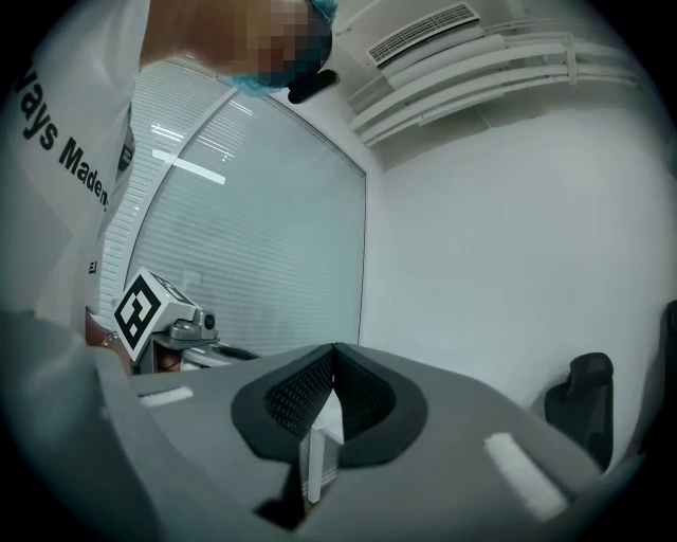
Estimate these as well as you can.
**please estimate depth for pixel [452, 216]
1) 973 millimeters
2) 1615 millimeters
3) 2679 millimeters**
1)

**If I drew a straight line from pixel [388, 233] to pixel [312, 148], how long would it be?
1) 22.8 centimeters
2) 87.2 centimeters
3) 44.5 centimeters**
2)

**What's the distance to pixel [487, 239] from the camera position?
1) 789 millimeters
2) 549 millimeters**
1)

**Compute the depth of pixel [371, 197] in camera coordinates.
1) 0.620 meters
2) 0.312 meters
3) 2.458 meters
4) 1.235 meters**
4)

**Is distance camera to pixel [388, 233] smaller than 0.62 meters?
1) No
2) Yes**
1)

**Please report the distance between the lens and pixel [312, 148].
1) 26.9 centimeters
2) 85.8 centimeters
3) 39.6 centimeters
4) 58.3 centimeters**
2)

